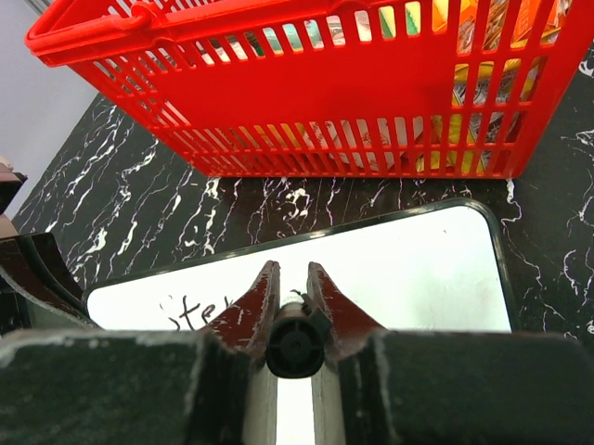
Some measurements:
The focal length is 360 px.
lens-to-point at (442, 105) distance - 0.28 m.
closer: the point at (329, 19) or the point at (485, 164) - The point at (329, 19).
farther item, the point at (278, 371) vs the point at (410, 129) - The point at (410, 129).
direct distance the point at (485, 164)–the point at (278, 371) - 0.32 m.
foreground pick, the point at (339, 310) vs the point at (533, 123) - The point at (339, 310).
